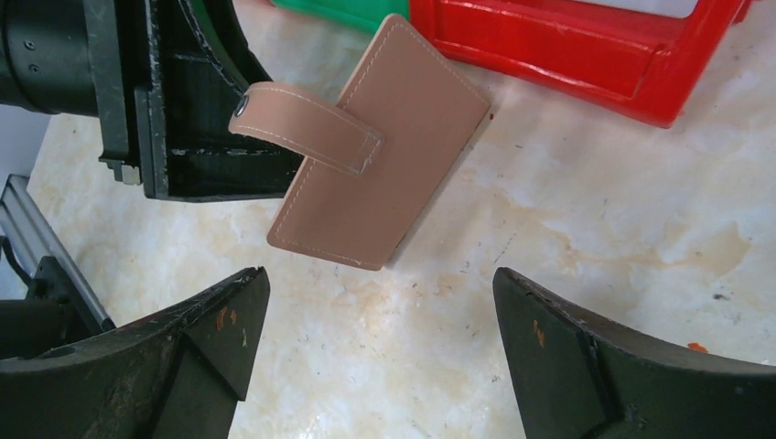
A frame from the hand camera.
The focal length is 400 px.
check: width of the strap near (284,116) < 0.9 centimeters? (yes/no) No.
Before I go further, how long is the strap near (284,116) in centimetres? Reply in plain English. The estimated length of the strap near (284,116) is 5.6 centimeters.
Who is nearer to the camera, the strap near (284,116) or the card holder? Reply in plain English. Measured from the camera, the closer of the strap near (284,116) and the card holder is the strap.
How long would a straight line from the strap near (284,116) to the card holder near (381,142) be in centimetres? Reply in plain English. A string stretched from the strap near (284,116) to the card holder near (381,142) would measure 4.5 centimeters.
